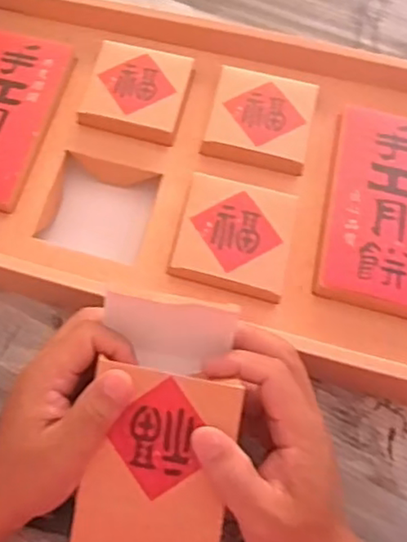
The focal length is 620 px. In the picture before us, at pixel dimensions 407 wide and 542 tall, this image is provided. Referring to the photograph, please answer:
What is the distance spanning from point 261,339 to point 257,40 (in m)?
0.30

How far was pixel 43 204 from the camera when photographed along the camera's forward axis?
0.50 m

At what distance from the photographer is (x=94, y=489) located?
37.2 centimetres

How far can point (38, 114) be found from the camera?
1.674 ft

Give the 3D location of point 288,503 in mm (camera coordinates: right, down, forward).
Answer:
(44, 125, 367)

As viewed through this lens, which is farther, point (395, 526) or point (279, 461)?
point (395, 526)

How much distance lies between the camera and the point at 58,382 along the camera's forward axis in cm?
37.1

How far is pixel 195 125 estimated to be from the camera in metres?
0.54

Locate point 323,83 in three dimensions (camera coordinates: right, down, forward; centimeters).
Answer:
(10.7, -17.1, 56.7)

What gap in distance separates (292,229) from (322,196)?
43 mm

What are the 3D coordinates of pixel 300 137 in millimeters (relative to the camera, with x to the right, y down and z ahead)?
(79, -112, 523)

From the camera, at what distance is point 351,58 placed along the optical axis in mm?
557

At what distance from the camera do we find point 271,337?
16.07 inches

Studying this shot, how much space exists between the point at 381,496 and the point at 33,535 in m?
0.24

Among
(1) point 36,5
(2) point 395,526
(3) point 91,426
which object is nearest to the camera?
(3) point 91,426

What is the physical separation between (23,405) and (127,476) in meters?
0.07

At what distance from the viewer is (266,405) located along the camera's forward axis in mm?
381

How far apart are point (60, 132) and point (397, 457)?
0.36 metres

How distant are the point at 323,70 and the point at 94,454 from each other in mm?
387

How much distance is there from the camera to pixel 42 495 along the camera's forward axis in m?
0.36

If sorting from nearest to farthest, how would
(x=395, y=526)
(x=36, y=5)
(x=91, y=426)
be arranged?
(x=91, y=426) < (x=395, y=526) < (x=36, y=5)

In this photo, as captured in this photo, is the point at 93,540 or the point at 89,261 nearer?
the point at 93,540

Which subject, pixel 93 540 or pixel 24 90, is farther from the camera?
pixel 24 90
